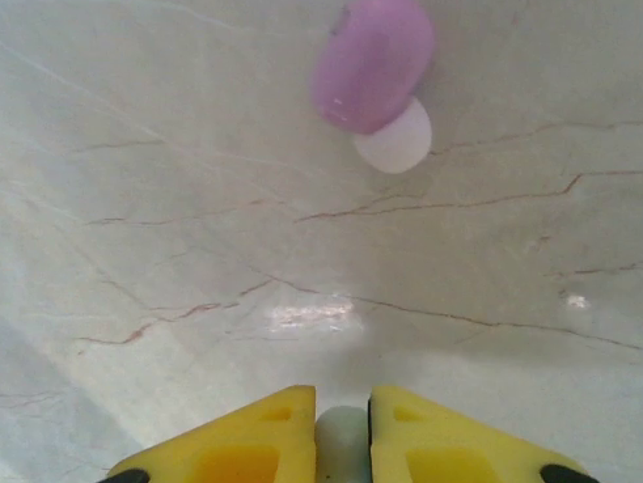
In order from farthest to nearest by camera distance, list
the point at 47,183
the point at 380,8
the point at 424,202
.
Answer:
the point at 47,183, the point at 424,202, the point at 380,8

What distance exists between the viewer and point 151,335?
131mm

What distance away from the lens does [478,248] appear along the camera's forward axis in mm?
91

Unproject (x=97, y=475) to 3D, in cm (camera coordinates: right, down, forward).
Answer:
(-7.2, 7.5, 16.9)

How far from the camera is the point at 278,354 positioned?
119 mm

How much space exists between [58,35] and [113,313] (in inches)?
2.62

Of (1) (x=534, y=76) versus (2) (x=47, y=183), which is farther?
(2) (x=47, y=183)

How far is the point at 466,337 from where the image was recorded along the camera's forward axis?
0.329 ft

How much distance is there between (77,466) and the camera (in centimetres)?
17.0

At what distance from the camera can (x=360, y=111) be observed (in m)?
0.08

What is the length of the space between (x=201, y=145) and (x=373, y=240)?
0.04 m

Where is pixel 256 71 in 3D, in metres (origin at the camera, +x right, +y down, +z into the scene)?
(-0.012, -0.030, 0.091)

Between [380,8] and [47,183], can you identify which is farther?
[47,183]

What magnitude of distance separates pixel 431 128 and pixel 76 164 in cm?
7.9

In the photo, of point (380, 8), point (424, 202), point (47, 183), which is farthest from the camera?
point (47, 183)

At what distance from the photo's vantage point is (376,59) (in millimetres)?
71

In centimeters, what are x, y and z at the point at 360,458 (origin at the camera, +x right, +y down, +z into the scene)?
(0.7, 3.7, 9.0)

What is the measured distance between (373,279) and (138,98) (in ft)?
0.19

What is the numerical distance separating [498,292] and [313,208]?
38 mm

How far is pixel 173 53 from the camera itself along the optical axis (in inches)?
3.73

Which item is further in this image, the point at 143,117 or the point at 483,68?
the point at 143,117

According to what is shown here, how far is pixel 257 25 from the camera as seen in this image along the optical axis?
0.286 ft
